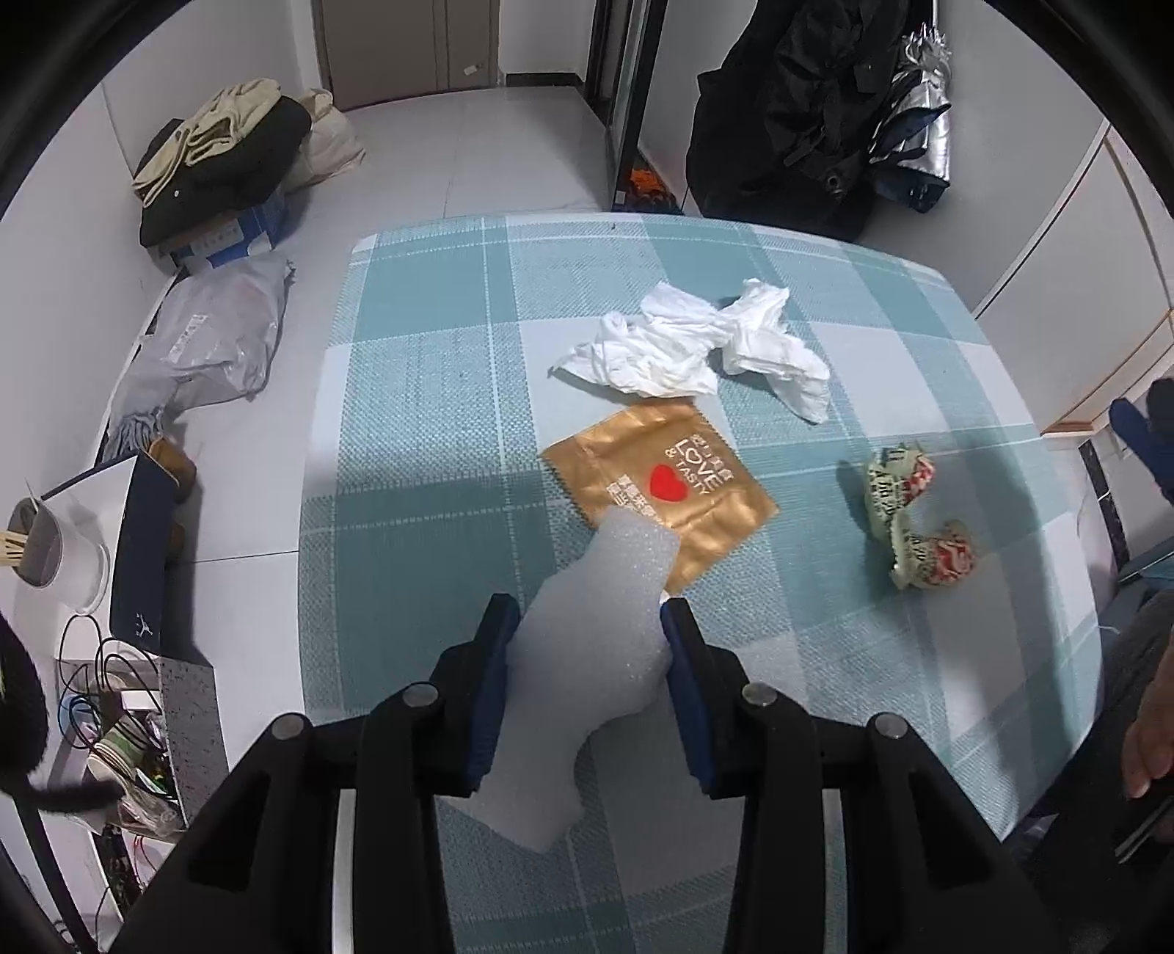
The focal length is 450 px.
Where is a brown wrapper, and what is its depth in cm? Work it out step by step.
Pixel: (658, 461)
Edges: (606, 419), (719, 559)
Size in the image = √((719 − 606)² + (559 − 419)²) = 180 px
Physical size ≈ 5.9 cm
Distance = focal length × physical size ÷ size in the image = 450 × 5.9 ÷ 180 = 14.8 cm
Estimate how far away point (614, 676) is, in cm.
9.0
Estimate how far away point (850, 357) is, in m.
0.19
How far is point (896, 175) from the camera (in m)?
0.25
